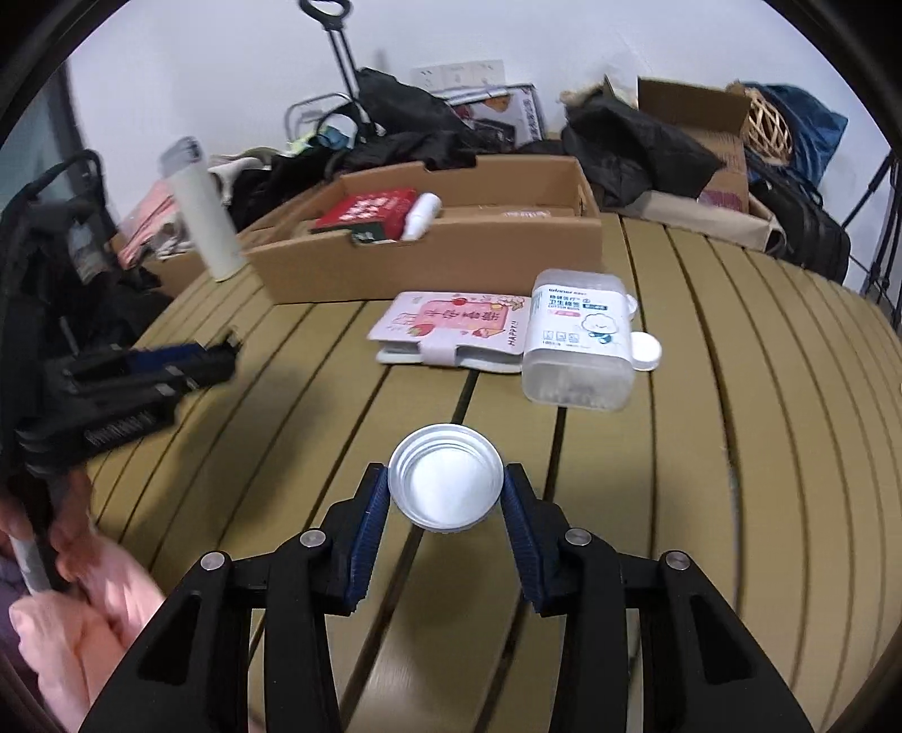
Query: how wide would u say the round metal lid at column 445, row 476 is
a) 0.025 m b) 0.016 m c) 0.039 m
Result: c
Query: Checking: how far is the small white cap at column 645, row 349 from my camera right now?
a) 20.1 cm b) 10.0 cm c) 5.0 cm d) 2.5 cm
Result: a
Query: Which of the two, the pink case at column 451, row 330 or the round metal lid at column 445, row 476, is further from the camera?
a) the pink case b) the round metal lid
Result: a
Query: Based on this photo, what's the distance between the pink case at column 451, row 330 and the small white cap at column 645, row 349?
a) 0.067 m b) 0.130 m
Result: b
